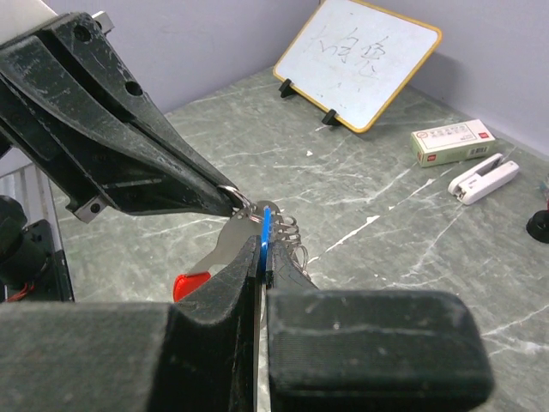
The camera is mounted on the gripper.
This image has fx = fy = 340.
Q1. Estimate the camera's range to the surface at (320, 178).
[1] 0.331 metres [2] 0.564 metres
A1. 2

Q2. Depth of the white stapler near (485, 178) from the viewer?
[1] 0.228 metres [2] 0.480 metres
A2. 2

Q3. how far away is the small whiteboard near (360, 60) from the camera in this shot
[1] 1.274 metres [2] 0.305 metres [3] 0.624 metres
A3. 3

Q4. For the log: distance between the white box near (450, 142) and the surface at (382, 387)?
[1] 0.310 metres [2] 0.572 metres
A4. 2

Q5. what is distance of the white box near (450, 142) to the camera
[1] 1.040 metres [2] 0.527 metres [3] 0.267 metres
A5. 2

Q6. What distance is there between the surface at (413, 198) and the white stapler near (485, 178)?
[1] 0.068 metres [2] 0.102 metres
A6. 2

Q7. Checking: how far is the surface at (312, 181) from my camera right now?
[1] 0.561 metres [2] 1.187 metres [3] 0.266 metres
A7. 1

